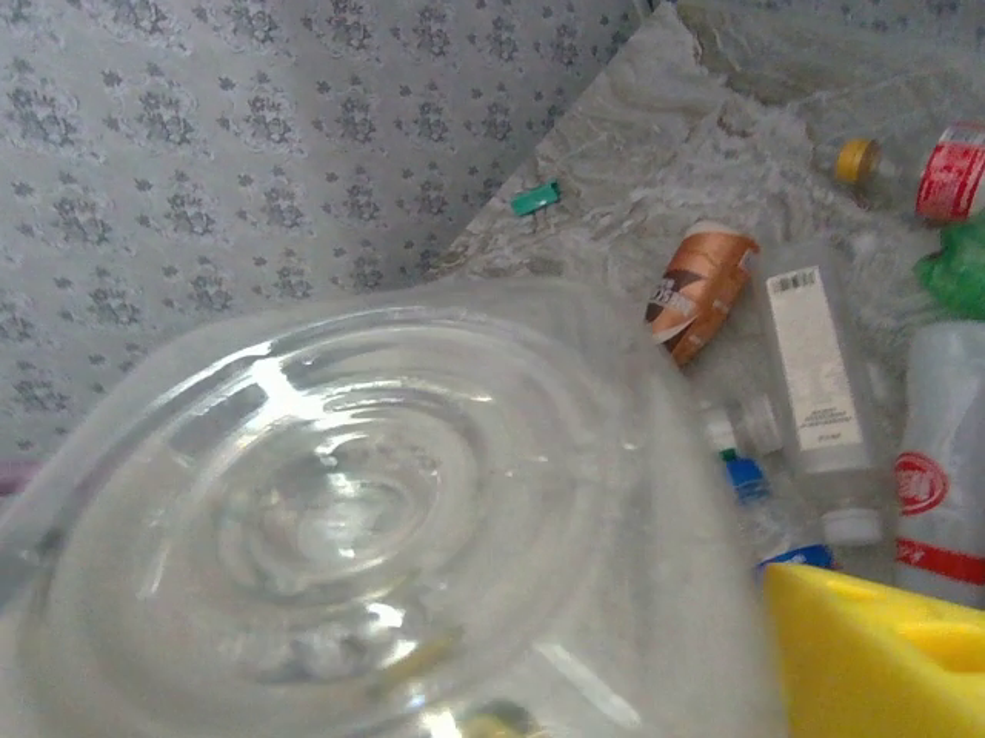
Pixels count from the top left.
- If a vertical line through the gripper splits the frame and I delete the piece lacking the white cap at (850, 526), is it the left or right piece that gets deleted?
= left
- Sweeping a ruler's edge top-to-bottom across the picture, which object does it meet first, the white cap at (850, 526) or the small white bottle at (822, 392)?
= the small white bottle
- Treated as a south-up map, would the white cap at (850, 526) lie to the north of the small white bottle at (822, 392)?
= yes
